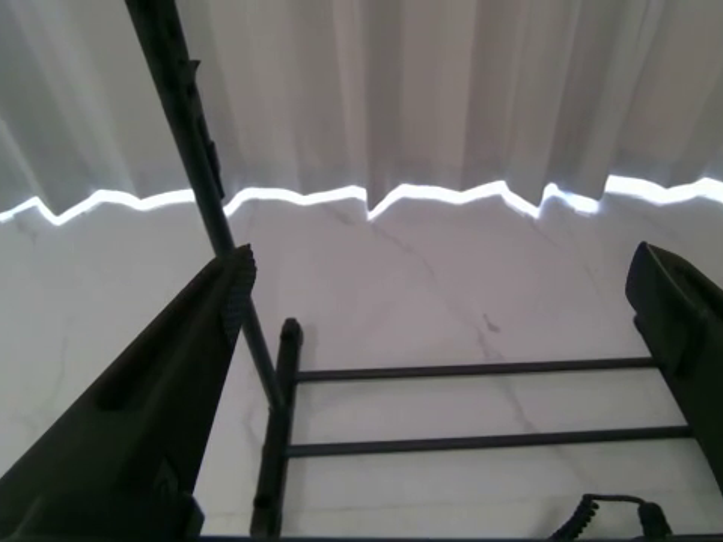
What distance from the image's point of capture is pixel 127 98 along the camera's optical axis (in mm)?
1147

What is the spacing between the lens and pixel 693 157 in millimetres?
1233

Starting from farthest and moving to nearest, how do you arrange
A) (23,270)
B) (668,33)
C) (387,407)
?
1. (23,270)
2. (668,33)
3. (387,407)

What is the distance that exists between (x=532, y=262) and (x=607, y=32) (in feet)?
1.739

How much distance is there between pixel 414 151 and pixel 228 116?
0.463 metres

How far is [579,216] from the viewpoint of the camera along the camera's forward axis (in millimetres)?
1251

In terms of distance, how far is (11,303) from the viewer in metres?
1.091

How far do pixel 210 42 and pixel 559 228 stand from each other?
3.040ft

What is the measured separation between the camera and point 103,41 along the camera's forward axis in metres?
1.063

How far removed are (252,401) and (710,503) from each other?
75.7 centimetres

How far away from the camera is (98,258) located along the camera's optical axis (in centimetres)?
119.1

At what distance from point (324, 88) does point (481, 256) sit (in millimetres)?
537

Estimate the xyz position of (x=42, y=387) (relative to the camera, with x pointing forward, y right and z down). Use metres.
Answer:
(0.927, -0.574, 0.212)

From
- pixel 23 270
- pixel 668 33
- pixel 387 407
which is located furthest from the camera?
pixel 23 270

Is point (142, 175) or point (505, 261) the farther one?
point (142, 175)

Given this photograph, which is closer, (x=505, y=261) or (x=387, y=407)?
(x=387, y=407)

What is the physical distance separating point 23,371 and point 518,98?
118.3 centimetres

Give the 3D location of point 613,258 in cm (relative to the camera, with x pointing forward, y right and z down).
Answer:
(112.4, 60.7, -3.0)

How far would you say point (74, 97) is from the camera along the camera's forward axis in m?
1.167

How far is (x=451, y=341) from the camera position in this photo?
3.155 feet

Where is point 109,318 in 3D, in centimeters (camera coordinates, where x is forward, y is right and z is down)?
(104.7, -51.6, 9.8)

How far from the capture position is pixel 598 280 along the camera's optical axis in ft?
3.509
